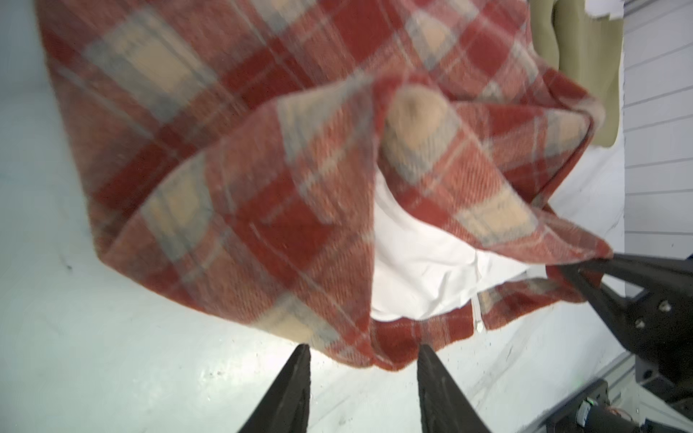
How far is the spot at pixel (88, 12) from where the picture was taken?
12.3 cm
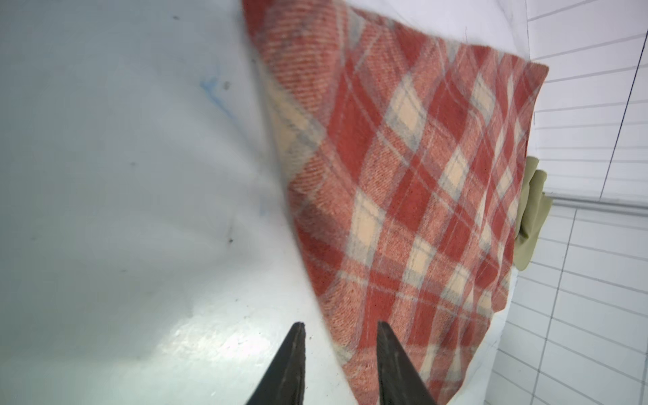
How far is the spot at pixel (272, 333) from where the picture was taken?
12.7 cm
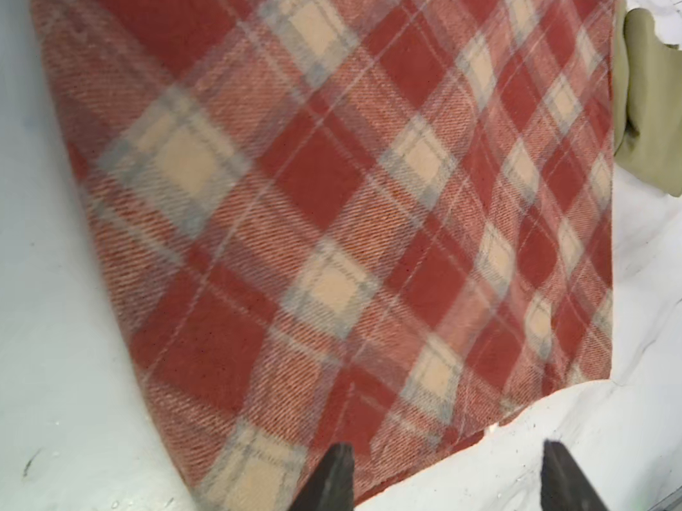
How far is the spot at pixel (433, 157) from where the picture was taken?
27.8 cm
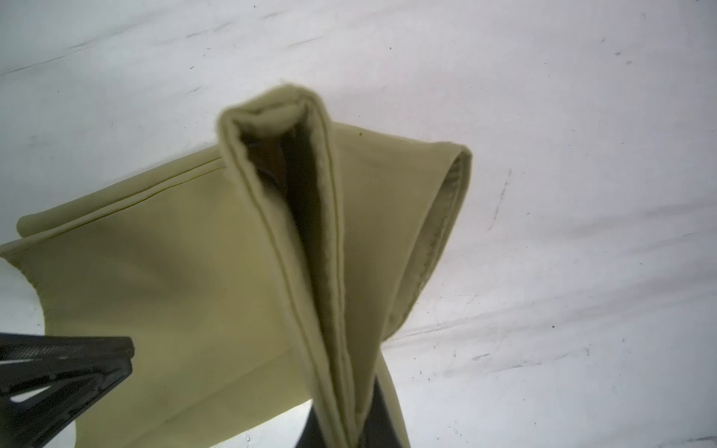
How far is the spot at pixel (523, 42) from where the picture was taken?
24.6 cm
